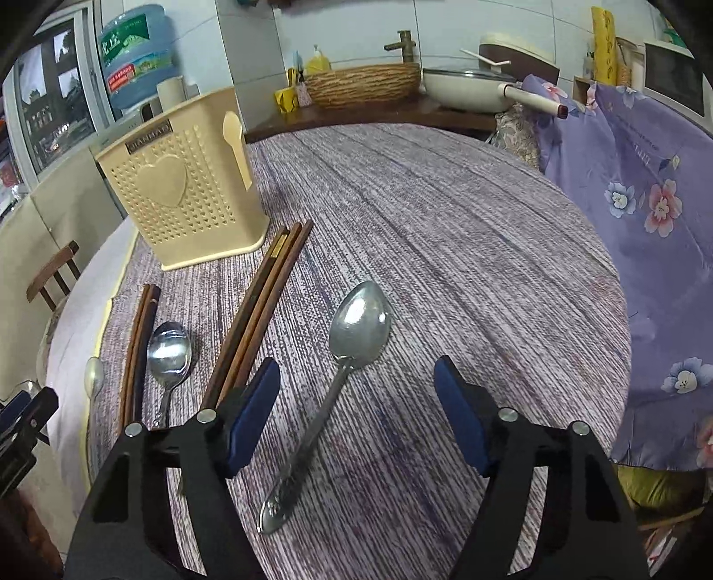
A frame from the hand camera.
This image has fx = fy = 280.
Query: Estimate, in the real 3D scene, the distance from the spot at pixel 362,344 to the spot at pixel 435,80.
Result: About 73.4 centimeters apart.
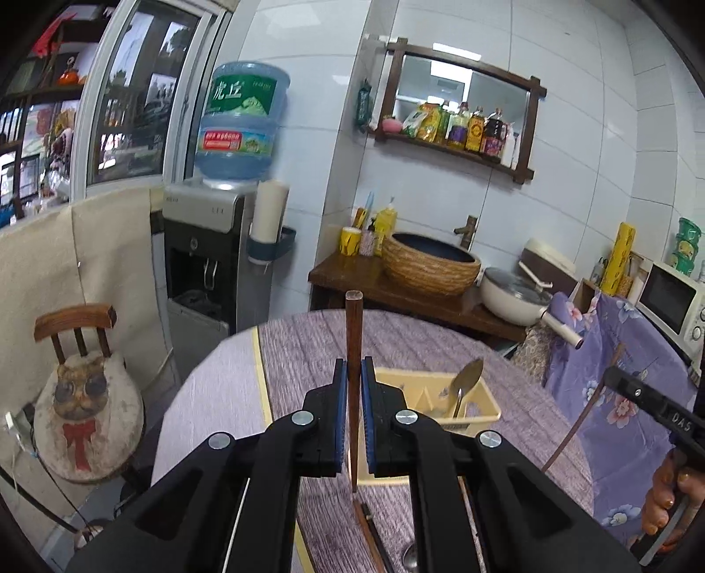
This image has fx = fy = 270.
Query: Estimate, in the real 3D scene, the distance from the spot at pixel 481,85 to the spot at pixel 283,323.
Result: About 128.4 centimeters apart.
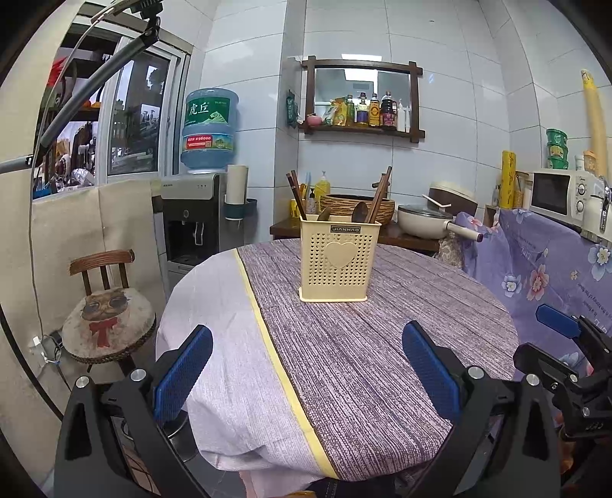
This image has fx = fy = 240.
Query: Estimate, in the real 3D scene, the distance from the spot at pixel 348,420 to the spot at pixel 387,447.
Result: About 5.3 centimeters apart.
